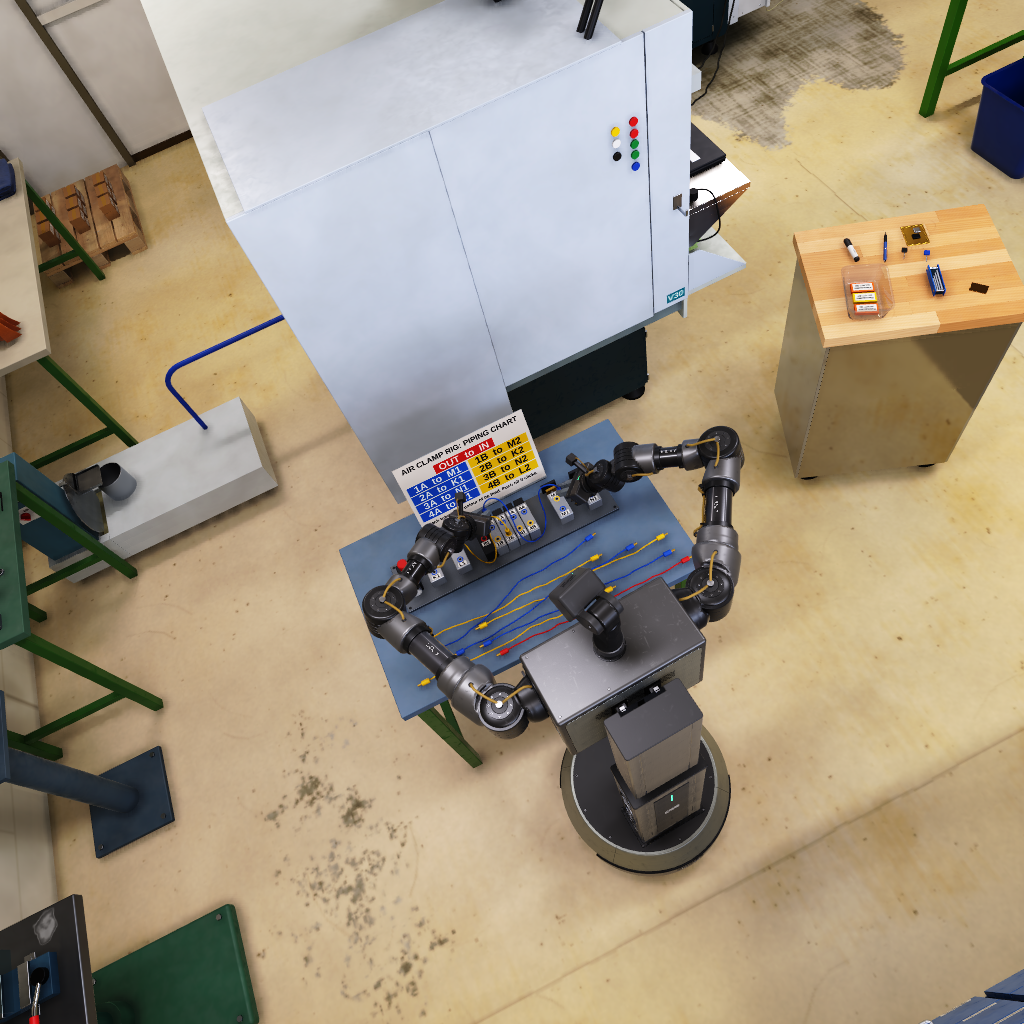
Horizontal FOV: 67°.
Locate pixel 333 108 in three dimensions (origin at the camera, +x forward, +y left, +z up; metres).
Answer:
(1.968, 0.452, 1.023)

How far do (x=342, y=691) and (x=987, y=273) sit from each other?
8.979 ft

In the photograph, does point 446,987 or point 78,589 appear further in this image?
point 78,589

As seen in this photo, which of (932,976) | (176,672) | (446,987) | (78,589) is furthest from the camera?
(78,589)

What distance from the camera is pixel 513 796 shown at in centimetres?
283.7

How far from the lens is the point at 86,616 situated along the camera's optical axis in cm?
357.6

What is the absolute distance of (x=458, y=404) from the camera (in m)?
2.662

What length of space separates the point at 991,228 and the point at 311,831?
3.158 metres

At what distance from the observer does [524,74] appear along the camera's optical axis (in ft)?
6.200

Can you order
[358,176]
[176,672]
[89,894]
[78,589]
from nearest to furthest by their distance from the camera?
[358,176], [89,894], [176,672], [78,589]

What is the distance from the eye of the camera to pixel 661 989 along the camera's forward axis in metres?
2.463

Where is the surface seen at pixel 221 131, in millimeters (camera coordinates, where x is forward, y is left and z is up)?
(2009, 752, 985)

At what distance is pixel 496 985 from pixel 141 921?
134.9cm

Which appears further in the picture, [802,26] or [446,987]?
[802,26]

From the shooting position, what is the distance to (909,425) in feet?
9.328

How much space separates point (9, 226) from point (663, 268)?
3308mm

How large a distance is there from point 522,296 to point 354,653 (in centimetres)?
165.9

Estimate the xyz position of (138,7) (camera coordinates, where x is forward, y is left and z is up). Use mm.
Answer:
(4743, 2282, 3083)

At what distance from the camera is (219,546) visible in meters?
3.636

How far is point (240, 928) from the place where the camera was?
2782mm

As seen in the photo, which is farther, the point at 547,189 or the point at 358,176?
the point at 547,189

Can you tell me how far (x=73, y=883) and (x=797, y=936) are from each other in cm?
263.7

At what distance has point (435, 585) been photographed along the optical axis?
2297mm
